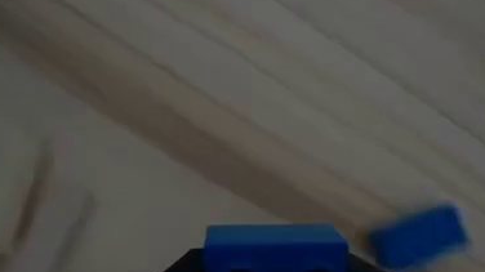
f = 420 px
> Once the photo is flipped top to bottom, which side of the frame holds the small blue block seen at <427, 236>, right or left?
right
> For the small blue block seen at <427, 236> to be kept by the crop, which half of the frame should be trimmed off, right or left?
left
